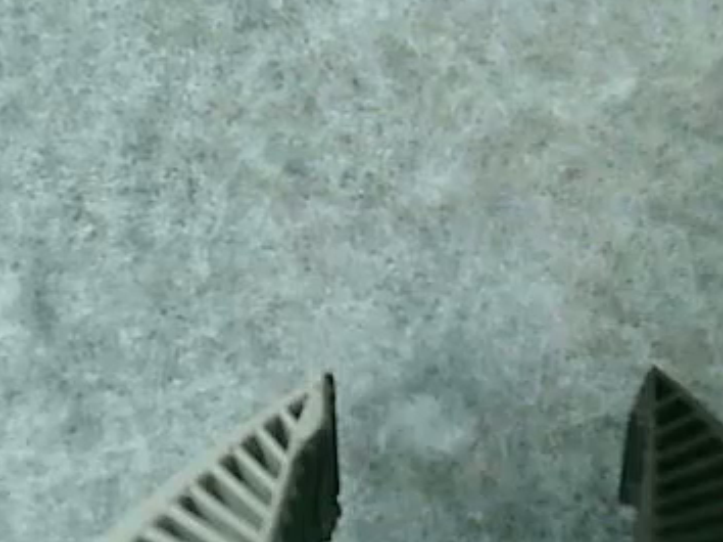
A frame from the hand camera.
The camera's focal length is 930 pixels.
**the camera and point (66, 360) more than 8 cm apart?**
yep

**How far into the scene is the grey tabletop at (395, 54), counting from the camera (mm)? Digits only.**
118

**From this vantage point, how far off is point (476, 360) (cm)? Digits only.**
11.3

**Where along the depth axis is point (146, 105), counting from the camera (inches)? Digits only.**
4.7

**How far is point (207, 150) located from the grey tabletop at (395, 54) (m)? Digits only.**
0.026

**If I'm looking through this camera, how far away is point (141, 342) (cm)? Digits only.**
11.5

